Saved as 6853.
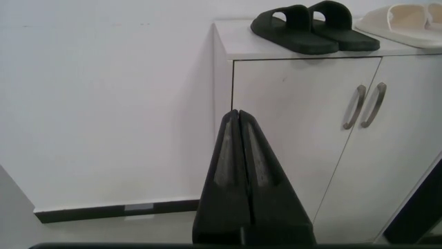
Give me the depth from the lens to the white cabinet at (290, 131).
0.49 m or so.
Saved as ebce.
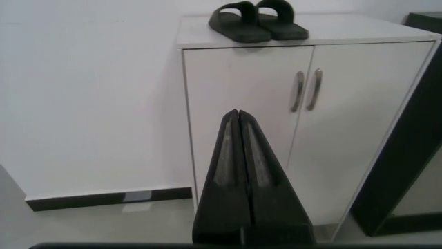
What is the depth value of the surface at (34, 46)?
Around 0.53 m.
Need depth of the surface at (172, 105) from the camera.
I'd estimate 0.67 m.
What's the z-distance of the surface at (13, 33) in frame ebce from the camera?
0.51 m or so.
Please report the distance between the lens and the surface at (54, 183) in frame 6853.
The surface at (54, 183) in frame 6853 sits about 0.74 m away.
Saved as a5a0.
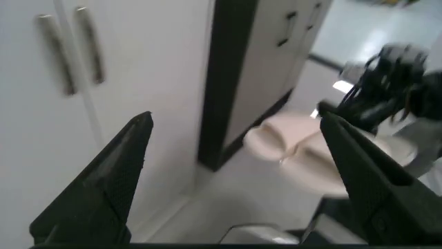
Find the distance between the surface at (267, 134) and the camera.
Maybe 0.37 m.
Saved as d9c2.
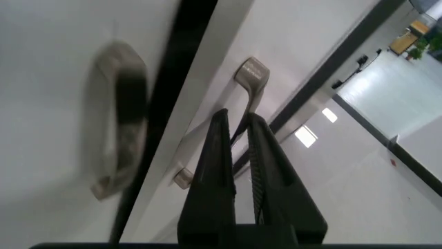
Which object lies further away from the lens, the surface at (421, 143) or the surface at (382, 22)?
The surface at (421, 143) is the more distant one.
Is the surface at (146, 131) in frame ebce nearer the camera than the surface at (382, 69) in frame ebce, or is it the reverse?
It looks like the surface at (382, 69) in frame ebce is nearer.
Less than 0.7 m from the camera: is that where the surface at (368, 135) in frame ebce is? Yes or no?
Yes.
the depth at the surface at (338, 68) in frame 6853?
The camera is 0.42 m from the surface at (338, 68) in frame 6853.
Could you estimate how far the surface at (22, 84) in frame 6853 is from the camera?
Maybe 0.55 m.
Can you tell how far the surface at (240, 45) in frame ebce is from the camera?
The surface at (240, 45) in frame ebce sits about 0.39 m away.
